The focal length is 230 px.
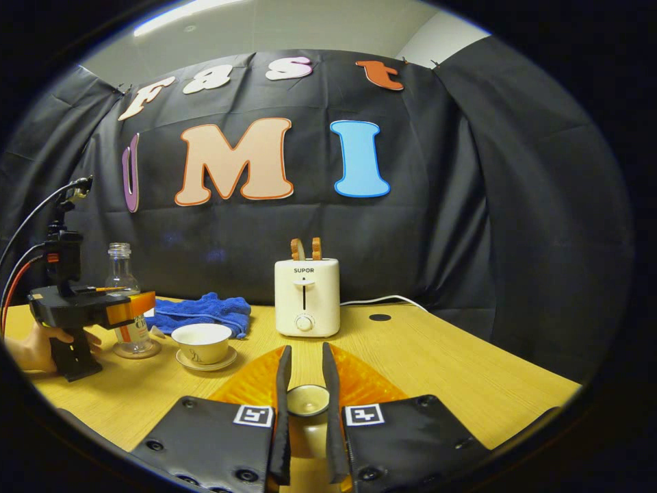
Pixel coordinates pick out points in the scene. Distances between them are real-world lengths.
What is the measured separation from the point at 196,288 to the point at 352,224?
1.837ft

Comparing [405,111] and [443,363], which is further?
[405,111]

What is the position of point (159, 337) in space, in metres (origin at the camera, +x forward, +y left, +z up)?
(0.306, 0.337, -0.208)

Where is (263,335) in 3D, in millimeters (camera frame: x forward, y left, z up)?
(403, 131, -210)

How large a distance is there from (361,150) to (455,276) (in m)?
0.539

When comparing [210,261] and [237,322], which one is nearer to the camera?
[237,322]

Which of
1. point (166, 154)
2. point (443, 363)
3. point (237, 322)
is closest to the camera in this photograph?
point (443, 363)

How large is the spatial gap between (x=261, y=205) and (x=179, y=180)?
0.311 metres

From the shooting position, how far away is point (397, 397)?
6.8 centimetres

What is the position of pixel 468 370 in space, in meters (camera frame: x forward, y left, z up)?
(0.212, -0.202, -0.193)

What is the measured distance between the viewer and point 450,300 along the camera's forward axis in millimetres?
623

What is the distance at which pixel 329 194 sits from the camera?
2.029 feet

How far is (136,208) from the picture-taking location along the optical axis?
51.6cm

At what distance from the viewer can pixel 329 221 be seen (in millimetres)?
623

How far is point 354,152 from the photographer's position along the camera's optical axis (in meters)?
0.619

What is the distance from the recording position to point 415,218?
616mm

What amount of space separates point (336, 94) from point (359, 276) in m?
0.730

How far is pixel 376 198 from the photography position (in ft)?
2.035

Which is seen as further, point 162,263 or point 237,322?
point 162,263

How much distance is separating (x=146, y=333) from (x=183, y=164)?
1.969 feet

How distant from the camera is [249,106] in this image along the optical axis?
0.588m

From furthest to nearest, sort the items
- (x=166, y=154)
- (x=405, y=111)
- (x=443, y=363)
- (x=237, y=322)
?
(x=405, y=111)
(x=166, y=154)
(x=237, y=322)
(x=443, y=363)

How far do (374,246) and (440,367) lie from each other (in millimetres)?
429
